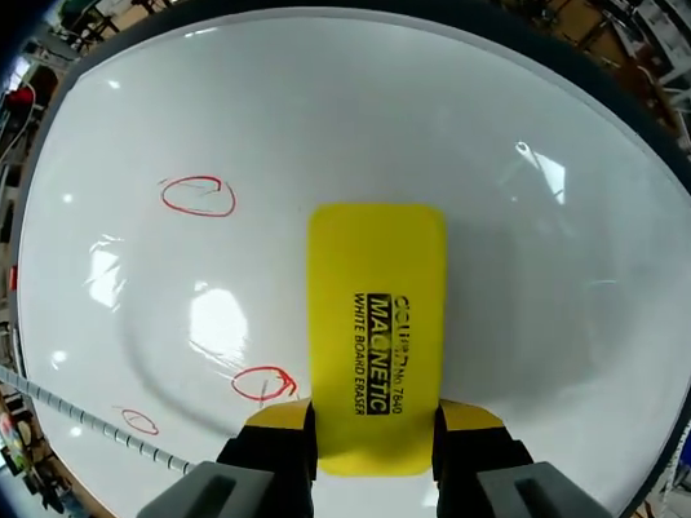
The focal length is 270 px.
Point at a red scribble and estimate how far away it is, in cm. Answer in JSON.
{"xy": [215, 181], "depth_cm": 11.7}
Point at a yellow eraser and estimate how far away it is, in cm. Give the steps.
Location: (375, 253)
Edge pixels: (310, 339), (442, 339)
Size in pixels = 442 - 310 = 132 px
Real size ≈ 4.3 cm
Distance from the camera = focal length × real size / size in pixels = 270 × 4.3 / 132 = 8.8 cm
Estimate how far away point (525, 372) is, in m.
0.123
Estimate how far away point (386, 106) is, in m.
0.116
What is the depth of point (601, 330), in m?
0.123
